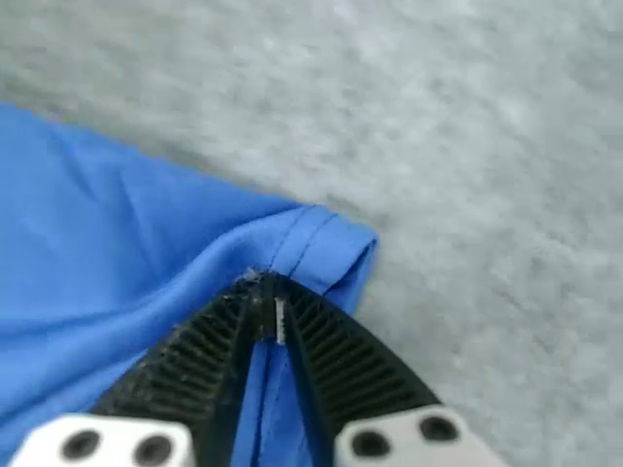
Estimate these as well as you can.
From the lens, the blue shirt at pixel (128,243) is about 0.114 metres away.
The range from the camera to the point at (479,66) is 0.112 metres.
The camera depth at the point at (108,291) is 0.115 metres.
In this image, the depth of the point at (528,72) is roughly 0.113 metres.
